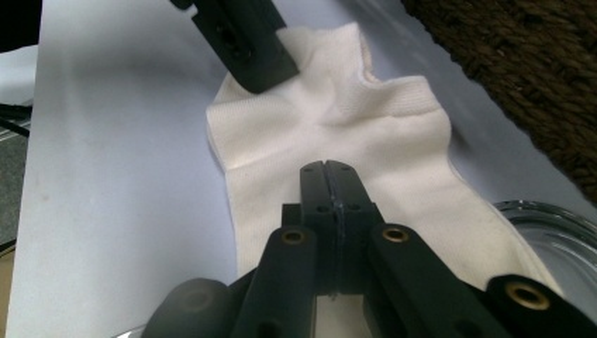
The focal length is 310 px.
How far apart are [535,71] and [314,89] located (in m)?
0.08

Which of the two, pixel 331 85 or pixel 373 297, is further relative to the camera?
pixel 331 85

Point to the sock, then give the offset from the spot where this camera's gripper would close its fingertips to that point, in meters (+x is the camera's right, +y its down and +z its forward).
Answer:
(282, 134), offset (-0.014, -0.018, -0.005)

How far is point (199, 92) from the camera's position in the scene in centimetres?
15.1

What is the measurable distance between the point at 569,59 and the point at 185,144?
0.14m

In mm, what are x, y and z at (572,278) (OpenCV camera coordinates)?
(86, 34, 95)

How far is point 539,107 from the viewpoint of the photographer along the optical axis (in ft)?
0.36

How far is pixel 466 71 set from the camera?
13.7 centimetres

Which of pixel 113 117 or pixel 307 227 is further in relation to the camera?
pixel 113 117

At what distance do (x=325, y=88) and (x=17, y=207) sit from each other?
1.21m

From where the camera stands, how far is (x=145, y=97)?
0.503 ft

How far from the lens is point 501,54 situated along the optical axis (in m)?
0.12

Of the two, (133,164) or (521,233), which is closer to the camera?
(521,233)

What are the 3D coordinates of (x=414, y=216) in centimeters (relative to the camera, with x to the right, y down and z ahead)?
(3.5, 1.4, 9.2)

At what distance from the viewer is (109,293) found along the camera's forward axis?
0.352ft

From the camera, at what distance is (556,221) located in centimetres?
10.3

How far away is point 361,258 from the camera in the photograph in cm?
7.0
